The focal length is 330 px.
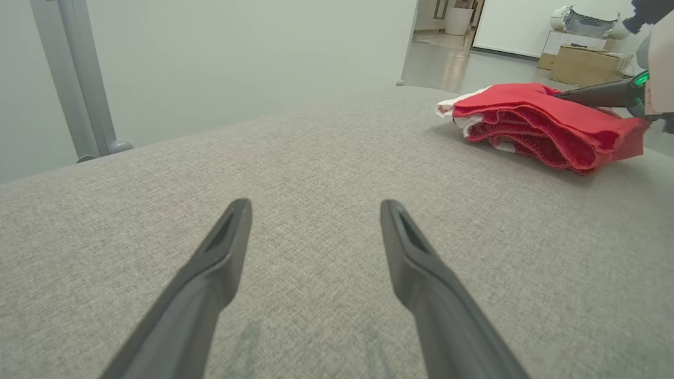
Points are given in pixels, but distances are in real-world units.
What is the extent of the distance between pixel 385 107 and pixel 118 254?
1.178 feet

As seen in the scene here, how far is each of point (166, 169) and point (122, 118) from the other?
406 mm

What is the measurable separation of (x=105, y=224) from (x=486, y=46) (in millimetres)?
4299

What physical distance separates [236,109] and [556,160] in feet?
1.99

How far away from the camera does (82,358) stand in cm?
10.4

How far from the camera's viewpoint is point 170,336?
59 millimetres

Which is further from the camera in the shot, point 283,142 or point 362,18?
point 362,18

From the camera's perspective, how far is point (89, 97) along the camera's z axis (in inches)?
18.82

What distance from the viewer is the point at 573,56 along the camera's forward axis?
2814 mm

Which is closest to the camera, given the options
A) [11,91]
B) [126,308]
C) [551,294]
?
[126,308]

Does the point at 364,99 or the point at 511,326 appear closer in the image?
the point at 511,326

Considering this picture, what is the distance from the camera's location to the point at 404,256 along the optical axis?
0.280ft

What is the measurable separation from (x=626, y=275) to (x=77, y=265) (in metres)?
0.29

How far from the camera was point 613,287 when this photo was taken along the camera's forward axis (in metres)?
0.18

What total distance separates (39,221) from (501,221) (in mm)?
279

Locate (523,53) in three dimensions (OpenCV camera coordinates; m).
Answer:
(1.926, -1.410, 3.518)

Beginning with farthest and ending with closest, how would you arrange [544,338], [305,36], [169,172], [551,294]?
1. [305,36]
2. [169,172]
3. [551,294]
4. [544,338]

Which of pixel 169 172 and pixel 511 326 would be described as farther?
pixel 169 172

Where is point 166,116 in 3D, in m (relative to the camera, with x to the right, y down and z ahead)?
(-0.327, -0.140, 0.592)

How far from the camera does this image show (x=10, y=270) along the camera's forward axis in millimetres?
131

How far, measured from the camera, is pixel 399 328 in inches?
5.41

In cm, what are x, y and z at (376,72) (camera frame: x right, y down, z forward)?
(12.6, -38.3, 108.2)

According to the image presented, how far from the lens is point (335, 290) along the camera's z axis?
0.488ft
